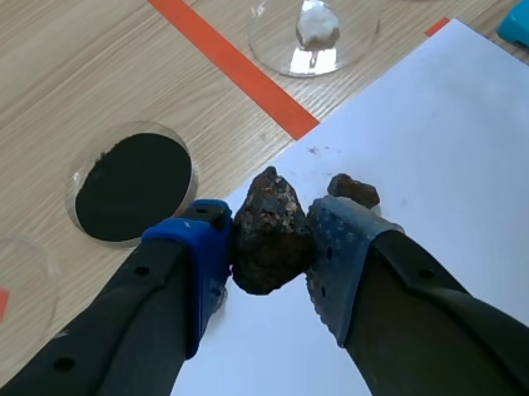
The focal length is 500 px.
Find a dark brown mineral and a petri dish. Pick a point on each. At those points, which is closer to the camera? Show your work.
Dark brown mineral: pixel (272, 241), depth ≈ 11.6 cm
Petri dish: pixel (275, 38), depth ≈ 35.2 cm
Depths: 11.6 < 35.2
Closer: dark brown mineral
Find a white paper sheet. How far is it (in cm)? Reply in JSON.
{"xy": [494, 166], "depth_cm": 28.0}
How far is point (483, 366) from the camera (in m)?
0.072
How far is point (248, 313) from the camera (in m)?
0.275
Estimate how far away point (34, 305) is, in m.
0.306
